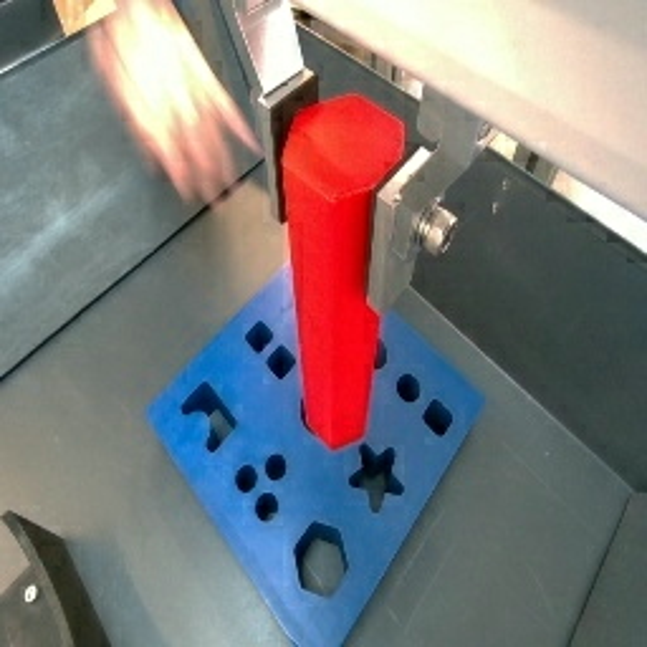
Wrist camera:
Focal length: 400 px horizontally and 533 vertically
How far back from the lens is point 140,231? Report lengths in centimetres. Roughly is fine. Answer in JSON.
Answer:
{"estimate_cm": 50}
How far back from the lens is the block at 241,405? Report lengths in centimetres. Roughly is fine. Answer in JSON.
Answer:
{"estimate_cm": 37}
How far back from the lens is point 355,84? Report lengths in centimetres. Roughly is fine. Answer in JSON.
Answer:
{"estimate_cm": 40}
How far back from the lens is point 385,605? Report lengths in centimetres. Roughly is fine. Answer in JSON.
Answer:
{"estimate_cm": 34}
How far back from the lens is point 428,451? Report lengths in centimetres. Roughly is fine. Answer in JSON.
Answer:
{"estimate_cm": 35}
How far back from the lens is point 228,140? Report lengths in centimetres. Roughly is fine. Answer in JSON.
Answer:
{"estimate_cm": 57}
